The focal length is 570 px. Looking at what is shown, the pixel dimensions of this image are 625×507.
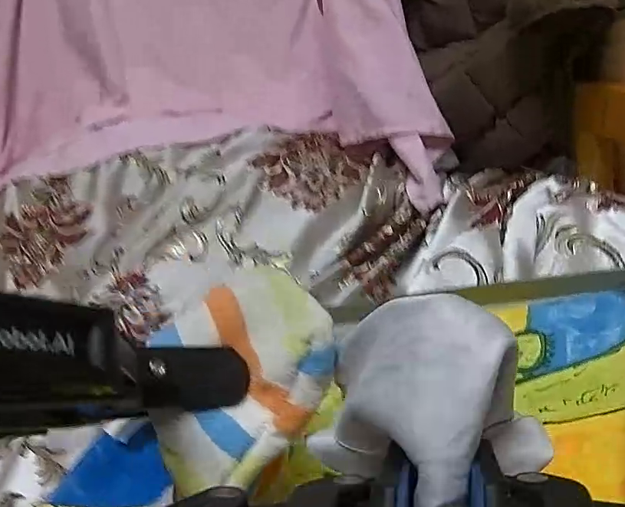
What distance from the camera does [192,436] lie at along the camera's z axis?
16.5cm

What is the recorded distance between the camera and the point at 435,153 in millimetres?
659

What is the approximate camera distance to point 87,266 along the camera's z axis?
622 mm

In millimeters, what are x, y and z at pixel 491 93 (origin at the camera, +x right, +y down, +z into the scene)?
(194, -186, 605)

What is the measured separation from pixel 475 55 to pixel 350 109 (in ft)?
0.542

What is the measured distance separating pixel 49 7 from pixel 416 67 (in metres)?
0.748

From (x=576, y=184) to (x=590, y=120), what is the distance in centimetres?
14.1

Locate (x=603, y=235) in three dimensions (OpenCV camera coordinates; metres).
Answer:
(0.200, -0.016, 0.358)

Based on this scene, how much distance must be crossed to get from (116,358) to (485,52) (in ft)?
1.934

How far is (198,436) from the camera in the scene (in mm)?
165

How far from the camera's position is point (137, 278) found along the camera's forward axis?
56.8 cm

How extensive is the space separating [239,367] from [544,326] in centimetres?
21.4

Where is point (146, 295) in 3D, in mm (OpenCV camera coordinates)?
(-167, 38, 552)

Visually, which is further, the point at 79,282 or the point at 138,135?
the point at 138,135

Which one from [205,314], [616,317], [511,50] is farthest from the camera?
[511,50]

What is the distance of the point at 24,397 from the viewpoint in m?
0.113

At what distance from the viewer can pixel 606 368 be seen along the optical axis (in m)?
0.269

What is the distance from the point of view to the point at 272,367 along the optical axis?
177mm

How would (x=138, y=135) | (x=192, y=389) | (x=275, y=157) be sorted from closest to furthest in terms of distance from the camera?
(x=192, y=389), (x=275, y=157), (x=138, y=135)

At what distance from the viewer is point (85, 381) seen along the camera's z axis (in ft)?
0.382

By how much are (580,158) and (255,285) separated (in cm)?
49.8

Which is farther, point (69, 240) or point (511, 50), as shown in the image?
point (69, 240)

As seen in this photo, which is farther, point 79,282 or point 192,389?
point 79,282
